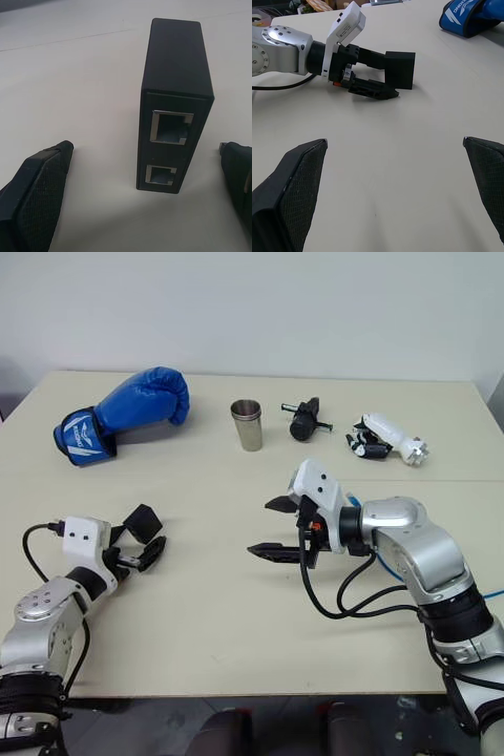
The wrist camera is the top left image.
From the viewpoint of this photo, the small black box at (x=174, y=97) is 6.0 centimeters away.
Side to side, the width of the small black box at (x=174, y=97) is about 2.0 centimeters.
